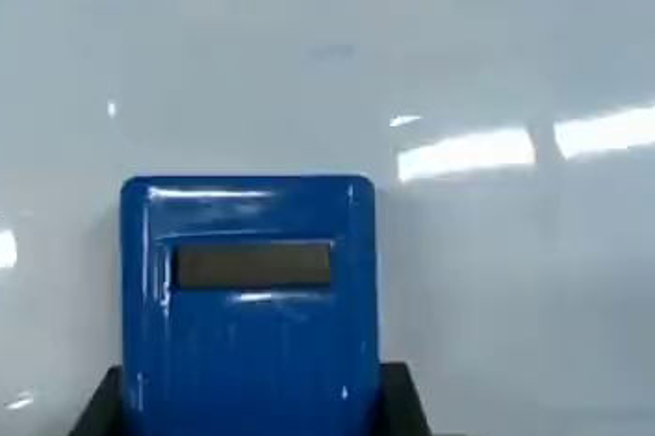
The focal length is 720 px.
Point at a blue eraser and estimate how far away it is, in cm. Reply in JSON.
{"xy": [249, 271], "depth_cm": 13.1}
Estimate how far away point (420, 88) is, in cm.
17.8
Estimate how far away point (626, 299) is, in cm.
16.4
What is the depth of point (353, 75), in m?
0.182
